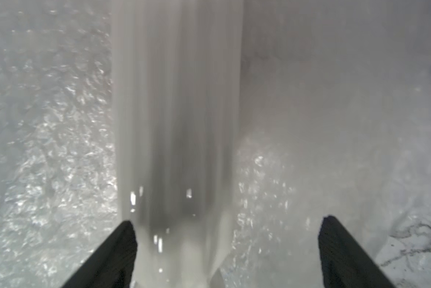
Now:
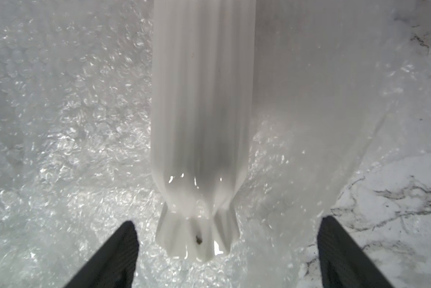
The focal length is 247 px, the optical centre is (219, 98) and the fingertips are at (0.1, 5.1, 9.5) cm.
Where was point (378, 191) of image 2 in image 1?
[384, 231]
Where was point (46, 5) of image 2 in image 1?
out of view
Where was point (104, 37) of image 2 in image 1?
[70, 78]
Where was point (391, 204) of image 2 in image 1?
[396, 243]
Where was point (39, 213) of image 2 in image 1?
[2, 284]
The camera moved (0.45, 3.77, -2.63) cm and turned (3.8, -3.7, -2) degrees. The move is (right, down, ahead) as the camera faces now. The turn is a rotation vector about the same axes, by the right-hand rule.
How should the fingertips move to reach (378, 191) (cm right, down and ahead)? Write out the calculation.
Same point in image 1: (384, 231)
Lens distortion: small
Corrected for the turn = (384, 231) rotated by (-3.8, 3.7, 2) degrees = (410, 267)
Parallax in y = 267 - 191 = 76 px
Pixels from centre = 267 - 98 = 169 px
Depth = (focal length · move down - pixels from centre · move ahead) / parallax = (247 · 3.77 - 169 · (-2.63)) / 76 = (931.19 - (-444.47)) / 76 = 1375.66 / 76 = 18.1 cm
Right of the camera ≈ 11.7 cm
Down from the camera ≈ 6.4 cm
From the fingertips = (right, down, depth) - fingertips = (11.7, 6.4, 18.1) - (0.1, 5.1, 9.5) = (11.6, 1.3, 8.6) cm
Between the fingers? no
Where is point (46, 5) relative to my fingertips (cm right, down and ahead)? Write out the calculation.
Same point in image 1: out of view, so can't triangulate
Depth ≈ 18.7 cm
Right of the camera ≈ -13.1 cm
Down from the camera ≈ -6.5 cm
From the fingertips = (right, down, depth) - fingertips = (-13.1, -6.5, 18.7) - (0.1, 5.1, 9.5) = (-13.2, -11.6, 9.2) cm
Between the fingers? no
